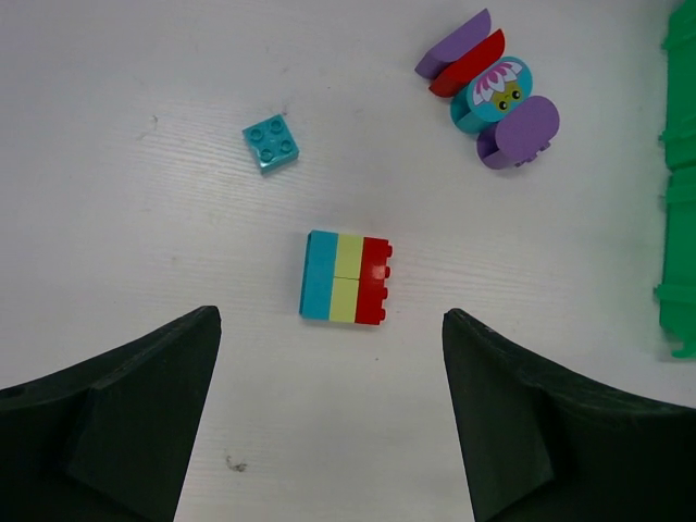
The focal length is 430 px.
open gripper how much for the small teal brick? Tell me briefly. Best guess: 3.0 centimeters.
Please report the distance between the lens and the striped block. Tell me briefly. The camera is 30.6 centimeters from the striped block.
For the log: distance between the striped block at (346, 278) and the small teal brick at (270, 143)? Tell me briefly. Estimated: 11.3 centimeters.
